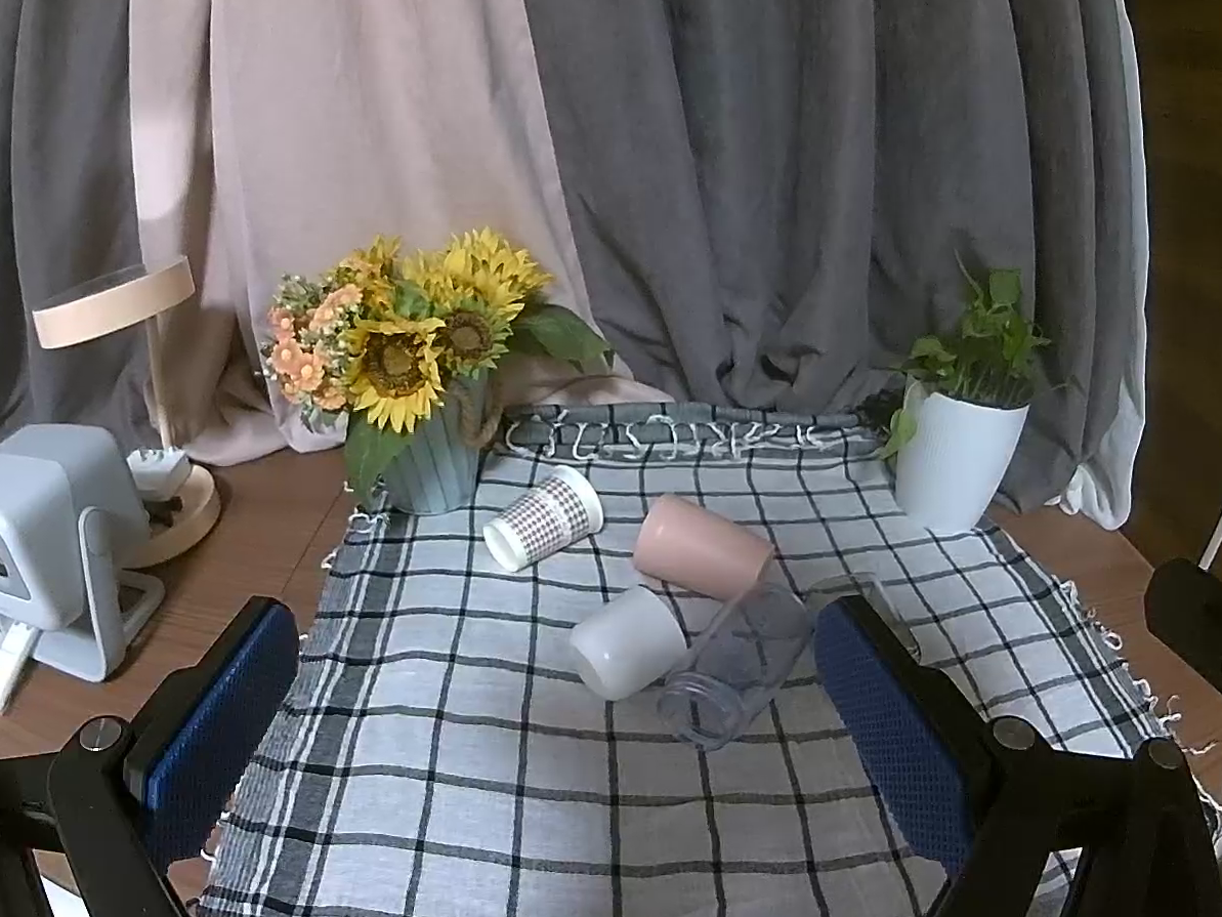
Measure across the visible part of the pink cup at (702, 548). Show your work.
Actual size ≈ 6.6 cm
Edge pixels: (684, 587), (718, 516)
Size in pixels = √((718 - 684)² + (587 - 516)²) = 79 px
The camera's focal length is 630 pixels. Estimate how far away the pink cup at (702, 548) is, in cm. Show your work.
Depth = focal length × actual size / size in pixels = 630 × 6.6 / 79 = 52.6 cm
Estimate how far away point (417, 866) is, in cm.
30.2
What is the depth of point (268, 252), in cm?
62.4
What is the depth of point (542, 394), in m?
0.76
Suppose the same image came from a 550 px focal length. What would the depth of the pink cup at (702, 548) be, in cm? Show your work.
Depth = focal length × actual size / size in pixels = 550 × 6.6 / 79 = 45.9 cm
